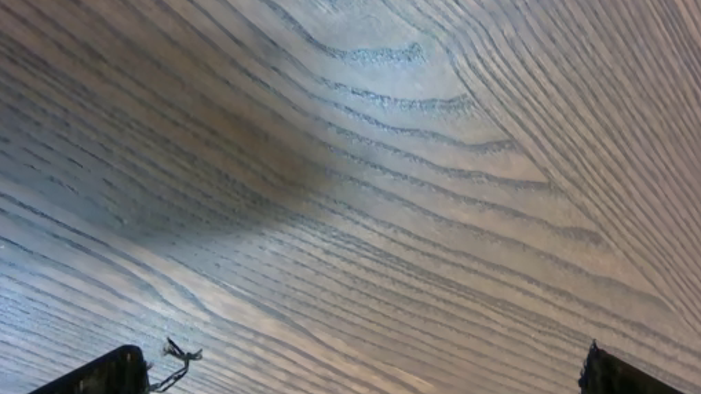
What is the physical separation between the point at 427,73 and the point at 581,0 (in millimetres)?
73

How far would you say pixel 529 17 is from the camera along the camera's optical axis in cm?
17.7

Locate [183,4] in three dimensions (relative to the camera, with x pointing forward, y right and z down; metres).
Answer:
(0.146, -0.053, -0.061)

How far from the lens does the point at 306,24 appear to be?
157 mm

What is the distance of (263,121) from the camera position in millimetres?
165

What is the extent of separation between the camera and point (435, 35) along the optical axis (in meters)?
0.170

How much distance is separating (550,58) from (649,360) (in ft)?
0.747

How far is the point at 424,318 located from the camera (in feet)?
0.718

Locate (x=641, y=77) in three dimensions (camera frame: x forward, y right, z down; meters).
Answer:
(0.202, 0.135, -0.055)

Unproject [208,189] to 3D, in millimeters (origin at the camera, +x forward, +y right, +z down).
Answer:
(168, -52, -3)

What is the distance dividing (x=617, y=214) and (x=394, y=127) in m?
0.138

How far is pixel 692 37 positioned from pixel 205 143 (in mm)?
221

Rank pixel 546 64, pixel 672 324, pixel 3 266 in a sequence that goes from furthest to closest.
pixel 672 324 → pixel 546 64 → pixel 3 266

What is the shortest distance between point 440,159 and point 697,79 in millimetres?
139

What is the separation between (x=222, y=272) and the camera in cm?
18.1

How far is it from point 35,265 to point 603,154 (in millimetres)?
244

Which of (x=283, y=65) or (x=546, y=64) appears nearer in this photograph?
(x=283, y=65)

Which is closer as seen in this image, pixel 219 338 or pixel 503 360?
pixel 219 338

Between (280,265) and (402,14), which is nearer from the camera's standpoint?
(402,14)

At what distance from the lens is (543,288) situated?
0.234 metres

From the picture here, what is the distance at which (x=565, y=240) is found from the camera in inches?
8.88

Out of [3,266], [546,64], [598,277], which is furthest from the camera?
[598,277]

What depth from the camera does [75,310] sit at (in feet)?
0.560
